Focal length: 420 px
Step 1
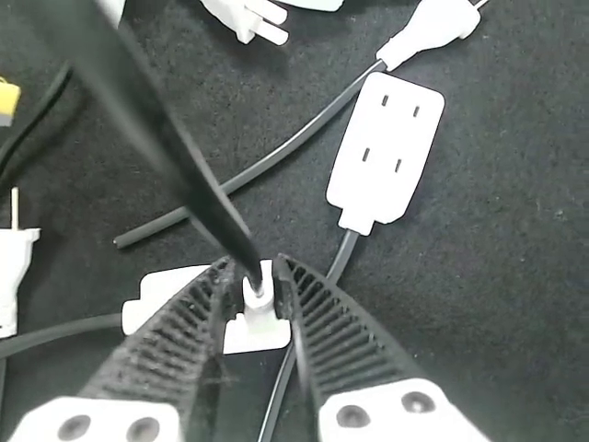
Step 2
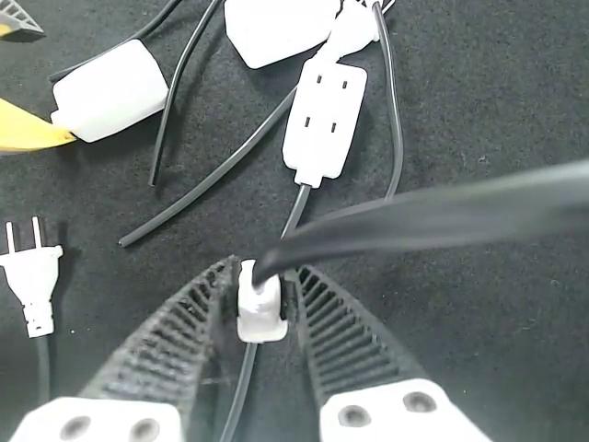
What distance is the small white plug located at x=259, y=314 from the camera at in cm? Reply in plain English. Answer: The depth is 12.1 cm.
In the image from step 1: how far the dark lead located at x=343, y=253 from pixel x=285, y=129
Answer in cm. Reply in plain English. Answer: approx 5.4 cm
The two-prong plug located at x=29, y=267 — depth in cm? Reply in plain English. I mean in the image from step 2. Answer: Estimated at 18.6 cm.
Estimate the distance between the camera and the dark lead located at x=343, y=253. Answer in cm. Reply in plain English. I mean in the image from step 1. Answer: The dark lead located at x=343, y=253 sits about 15.8 cm away.
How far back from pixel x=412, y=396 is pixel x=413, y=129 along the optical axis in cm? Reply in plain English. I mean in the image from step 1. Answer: Roughly 6.8 cm farther from the camera.
